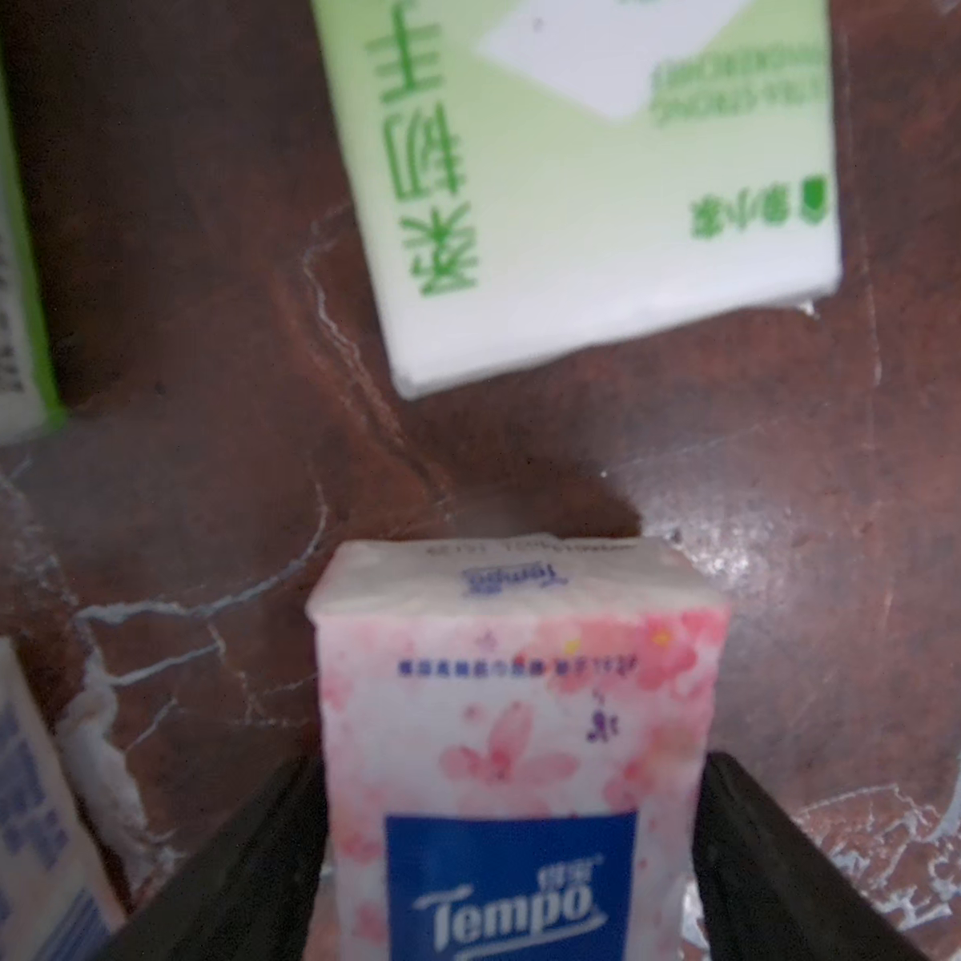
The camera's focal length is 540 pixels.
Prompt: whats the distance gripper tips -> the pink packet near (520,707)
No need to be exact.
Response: About 0.04 metres from the pink packet near (520,707).

